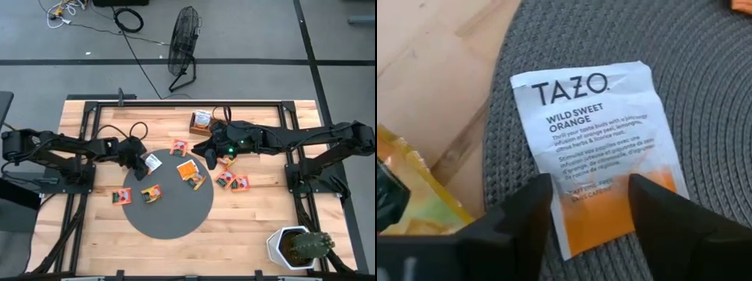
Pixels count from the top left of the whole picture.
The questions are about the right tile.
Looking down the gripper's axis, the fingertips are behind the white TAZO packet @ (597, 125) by 0.5 centimetres.
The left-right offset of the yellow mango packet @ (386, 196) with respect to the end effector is 7.0 centimetres left.
